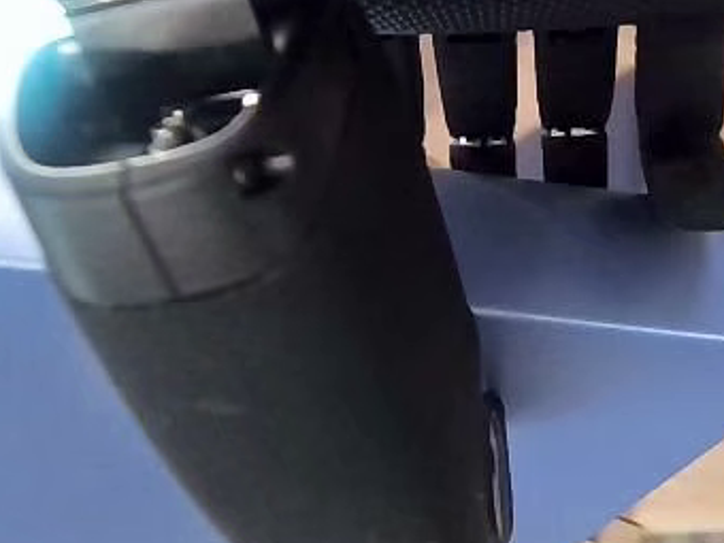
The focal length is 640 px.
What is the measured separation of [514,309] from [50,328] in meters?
0.07

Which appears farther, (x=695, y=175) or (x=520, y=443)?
(x=520, y=443)

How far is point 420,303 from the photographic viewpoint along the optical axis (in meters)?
0.07

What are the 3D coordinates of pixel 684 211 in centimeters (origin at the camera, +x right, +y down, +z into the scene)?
(5.6, -1.0, 10.2)

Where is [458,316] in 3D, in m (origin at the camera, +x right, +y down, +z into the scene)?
(0.013, 0.006, 0.083)

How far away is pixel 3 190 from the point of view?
0.10 metres

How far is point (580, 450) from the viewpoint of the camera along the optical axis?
0.12m

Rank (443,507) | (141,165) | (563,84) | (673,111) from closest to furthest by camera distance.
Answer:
1. (141,165)
2. (443,507)
3. (673,111)
4. (563,84)

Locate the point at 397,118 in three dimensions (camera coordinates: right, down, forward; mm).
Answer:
(4, -16, 67)

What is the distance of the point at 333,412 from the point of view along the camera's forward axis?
0.221ft

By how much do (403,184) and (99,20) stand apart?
30mm

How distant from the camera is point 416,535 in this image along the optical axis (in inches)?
3.38

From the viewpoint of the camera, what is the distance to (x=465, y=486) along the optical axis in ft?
0.29

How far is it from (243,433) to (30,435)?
6.9 centimetres

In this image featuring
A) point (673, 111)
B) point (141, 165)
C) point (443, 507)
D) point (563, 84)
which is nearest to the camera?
point (141, 165)

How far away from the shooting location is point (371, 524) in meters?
0.08

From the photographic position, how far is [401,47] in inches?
3.85

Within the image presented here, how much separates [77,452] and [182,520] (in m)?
0.03

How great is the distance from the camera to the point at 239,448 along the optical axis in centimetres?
7.0

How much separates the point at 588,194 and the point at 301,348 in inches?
3.10

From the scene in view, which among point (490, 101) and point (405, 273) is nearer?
point (405, 273)

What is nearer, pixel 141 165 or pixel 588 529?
pixel 141 165

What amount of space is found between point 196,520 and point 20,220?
75 millimetres
